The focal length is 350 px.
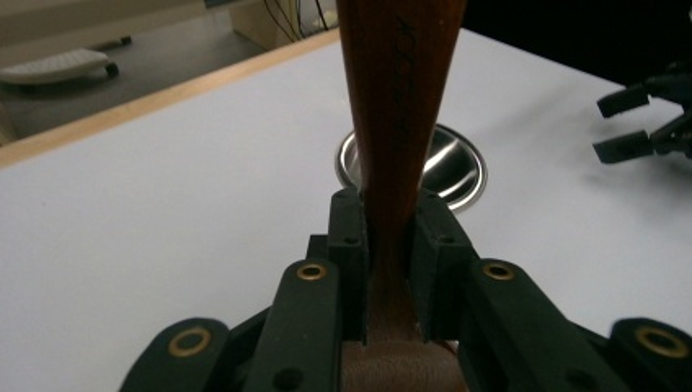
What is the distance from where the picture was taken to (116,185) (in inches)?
12.82

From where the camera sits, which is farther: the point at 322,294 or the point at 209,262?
the point at 209,262

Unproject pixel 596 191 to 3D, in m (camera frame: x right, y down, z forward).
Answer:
(0.233, -0.003, 0.324)

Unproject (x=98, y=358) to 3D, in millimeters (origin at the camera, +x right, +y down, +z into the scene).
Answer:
(-154, 102, 219)

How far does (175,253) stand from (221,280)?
4.7 centimetres

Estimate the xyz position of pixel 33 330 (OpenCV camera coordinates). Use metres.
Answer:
(-0.205, 0.089, 0.231)

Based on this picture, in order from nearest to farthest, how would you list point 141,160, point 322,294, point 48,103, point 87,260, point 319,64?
point 322,294
point 87,260
point 141,160
point 319,64
point 48,103

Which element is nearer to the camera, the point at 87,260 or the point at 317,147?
the point at 87,260

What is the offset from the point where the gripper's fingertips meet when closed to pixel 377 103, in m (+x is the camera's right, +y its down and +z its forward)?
(-0.004, -0.025, -0.043)

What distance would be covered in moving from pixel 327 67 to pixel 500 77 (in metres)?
0.232

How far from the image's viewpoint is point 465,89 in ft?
1.467

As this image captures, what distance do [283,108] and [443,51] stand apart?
37.2 centimetres

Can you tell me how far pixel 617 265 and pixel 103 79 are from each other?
6.257ft

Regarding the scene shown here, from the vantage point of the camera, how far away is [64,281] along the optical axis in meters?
0.256

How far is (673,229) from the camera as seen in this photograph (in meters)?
0.294

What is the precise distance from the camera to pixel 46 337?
0.228 m

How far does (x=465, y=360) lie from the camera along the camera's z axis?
7.3 centimetres

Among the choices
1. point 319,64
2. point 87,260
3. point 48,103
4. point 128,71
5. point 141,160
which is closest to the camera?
point 87,260

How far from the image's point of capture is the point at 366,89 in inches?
2.67

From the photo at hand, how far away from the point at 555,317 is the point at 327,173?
29.0 cm

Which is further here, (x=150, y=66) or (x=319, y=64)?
(x=150, y=66)

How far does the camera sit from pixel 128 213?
30.2cm

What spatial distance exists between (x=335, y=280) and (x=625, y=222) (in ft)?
1.095

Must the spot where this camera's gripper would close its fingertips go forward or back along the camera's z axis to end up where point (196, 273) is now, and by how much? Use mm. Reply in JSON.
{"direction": "forward", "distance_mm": 150}

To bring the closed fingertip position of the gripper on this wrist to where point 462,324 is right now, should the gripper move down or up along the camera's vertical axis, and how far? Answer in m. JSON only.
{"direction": "down", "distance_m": 0.021}

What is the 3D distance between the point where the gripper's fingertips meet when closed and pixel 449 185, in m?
0.229

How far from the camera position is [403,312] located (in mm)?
103
